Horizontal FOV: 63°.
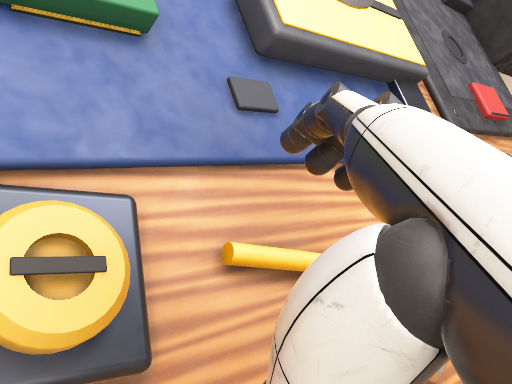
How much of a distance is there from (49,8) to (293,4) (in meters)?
0.289

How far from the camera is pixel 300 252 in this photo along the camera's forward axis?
15.85 inches

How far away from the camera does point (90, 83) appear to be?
1.139 ft

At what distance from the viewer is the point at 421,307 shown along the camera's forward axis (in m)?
0.094

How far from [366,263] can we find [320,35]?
0.489 metres

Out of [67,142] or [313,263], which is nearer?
[313,263]

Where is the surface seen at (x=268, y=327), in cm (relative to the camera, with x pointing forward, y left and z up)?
(36.8, -1.1, -11.8)

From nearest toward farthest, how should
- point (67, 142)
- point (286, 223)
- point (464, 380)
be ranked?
point (464, 380) → point (67, 142) → point (286, 223)

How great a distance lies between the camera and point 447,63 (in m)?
0.937

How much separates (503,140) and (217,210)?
2.959ft

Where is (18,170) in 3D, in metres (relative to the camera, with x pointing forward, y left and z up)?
(0.292, 0.165, 0.015)

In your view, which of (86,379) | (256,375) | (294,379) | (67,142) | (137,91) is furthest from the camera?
(137,91)

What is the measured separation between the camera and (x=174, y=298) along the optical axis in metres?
0.326

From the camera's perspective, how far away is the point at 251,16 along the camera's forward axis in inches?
19.89

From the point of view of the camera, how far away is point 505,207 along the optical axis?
0.088m

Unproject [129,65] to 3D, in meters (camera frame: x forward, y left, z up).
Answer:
(0.381, 0.114, 0.114)

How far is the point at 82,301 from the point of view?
24.2 centimetres

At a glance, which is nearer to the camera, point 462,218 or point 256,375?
point 462,218

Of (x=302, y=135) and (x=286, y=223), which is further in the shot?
(x=286, y=223)

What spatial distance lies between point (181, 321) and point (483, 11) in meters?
1.286

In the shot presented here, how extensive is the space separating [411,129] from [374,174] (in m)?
0.018

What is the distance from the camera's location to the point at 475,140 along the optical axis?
11.7 centimetres

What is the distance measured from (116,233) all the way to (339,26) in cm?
44.0
